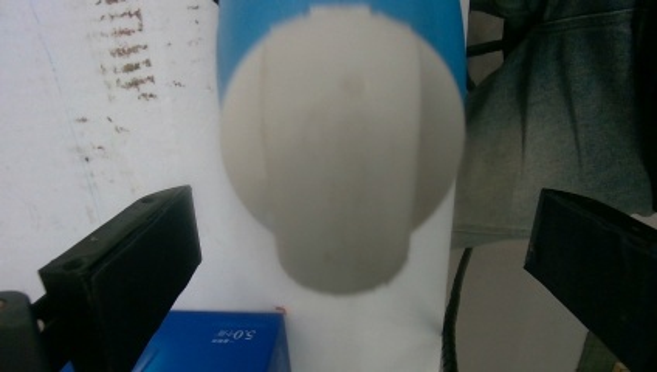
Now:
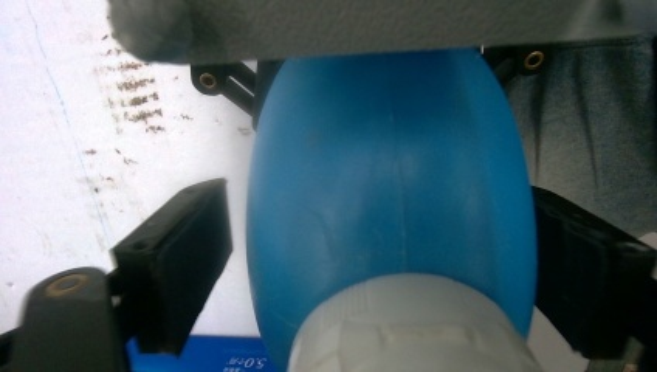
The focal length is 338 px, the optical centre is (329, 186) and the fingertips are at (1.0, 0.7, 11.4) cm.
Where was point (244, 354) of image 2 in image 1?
[232, 326]
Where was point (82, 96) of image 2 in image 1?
[75, 63]
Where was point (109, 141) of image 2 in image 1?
[101, 109]
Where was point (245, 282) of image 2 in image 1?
[234, 255]
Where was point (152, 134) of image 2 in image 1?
[144, 101]
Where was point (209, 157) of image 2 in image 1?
[201, 125]
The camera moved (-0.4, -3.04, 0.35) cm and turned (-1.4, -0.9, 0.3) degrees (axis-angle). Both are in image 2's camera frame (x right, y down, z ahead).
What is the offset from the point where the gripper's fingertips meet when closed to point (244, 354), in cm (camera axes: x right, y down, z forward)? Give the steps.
Match in image 1: (232, 326)
Lens distortion: small
Without the rotation = (232, 326) rotated by (1.4, 0.9, -0.3) degrees = (239, 316)
Parallax in y = 316 - 354 = -38 px
Pixels from centre = 316 - 186 = 130 px
Depth = (focal length * move down - pixels from centre * move ahead) / parallax = (338 * (-3.04) - 130 * 0.35) / (-38) = (-1027.52 - 45.5) / (-38) = -1073.02 / (-38) = 28.2 cm
Right of the camera = (x - centre x) * depth / focal length = (244 - 329) * 28.2 / 338 = -7.1 cm
Down from the camera = (y - centre y) * depth / focal length = (354 - 186) * 28.2 / 338 = 14.0 cm
Offset = (right, down, depth) - fingertips = (-7.1, 14.0, 28.2) - (1.0, 0.7, 11.4) = (-8.1, 13.3, 16.8) cm
Between the fingers? no
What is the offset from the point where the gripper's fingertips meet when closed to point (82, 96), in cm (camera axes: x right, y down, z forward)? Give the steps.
Match in image 1: (75, 63)
Lens distortion: small
Without the rotation = (75, 63) rotated by (1.4, 0.9, -0.3) degrees = (80, 56)
Parallax in y = 56 - 96 = -40 px
Pixels from centre = 56 - 186 = -130 px
Depth = (focal length * move down - pixels from centre * move ahead) / parallax = (338 * (-3.04) - (-130) * 0.35) / (-40) = (-1027.52 - (-45.5)) / (-40) = -982.02 / (-40) = 24.6 cm
Right of the camera: about -18.2 cm
Down from the camera: about -6.6 cm
Offset = (right, down, depth) - fingertips = (-18.2, -6.6, 24.6) - (1.0, 0.7, 11.4) = (-19.2, -7.3, 13.2) cm
Between the fingers? no
